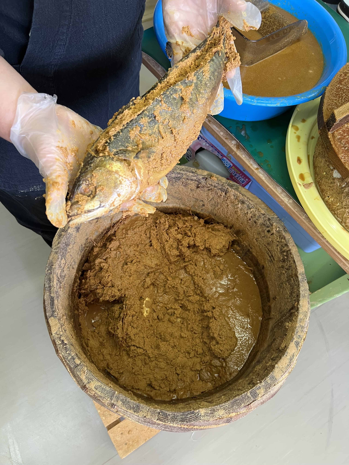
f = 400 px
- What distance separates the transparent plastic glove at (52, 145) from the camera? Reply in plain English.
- In this image, the depth of the transparent plastic glove at (52, 145) is roughly 530 mm.
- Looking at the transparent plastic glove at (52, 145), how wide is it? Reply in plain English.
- The true width of the transparent plastic glove at (52, 145) is 110 mm.
